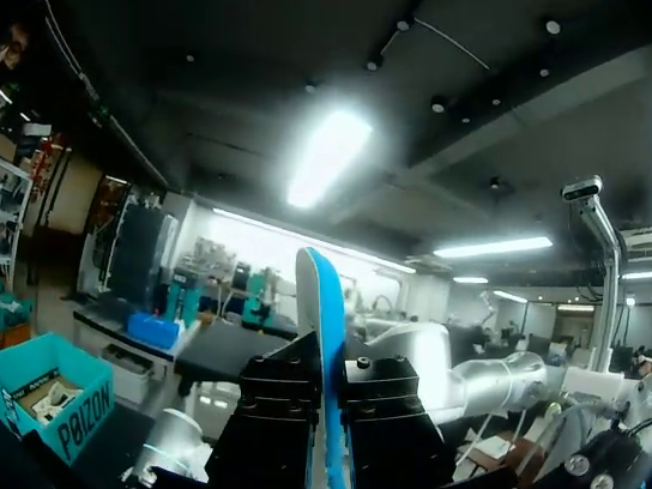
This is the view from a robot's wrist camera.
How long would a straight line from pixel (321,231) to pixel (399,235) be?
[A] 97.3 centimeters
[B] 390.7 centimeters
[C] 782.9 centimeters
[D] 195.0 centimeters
[D] 195.0 centimeters
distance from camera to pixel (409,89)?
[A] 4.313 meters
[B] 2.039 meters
[B] 2.039 meters
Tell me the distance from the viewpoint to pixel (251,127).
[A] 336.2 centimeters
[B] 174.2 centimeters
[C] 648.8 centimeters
[A] 336.2 centimeters
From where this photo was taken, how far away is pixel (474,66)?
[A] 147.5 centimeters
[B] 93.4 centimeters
[A] 147.5 centimeters
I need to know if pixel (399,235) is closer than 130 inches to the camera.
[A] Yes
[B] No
[B] No
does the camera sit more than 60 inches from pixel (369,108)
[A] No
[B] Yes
[B] Yes
